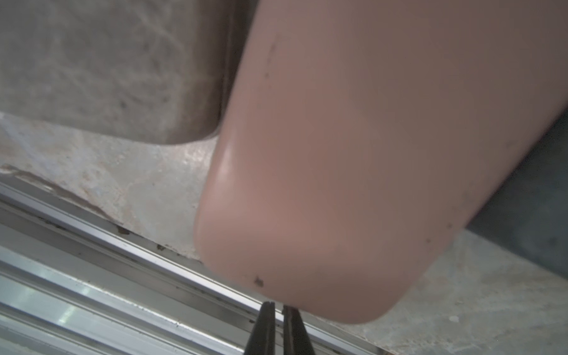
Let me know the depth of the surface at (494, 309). ~103mm
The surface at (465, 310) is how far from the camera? ~105mm
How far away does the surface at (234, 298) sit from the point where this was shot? ~126mm
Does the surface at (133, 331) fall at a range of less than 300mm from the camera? Yes
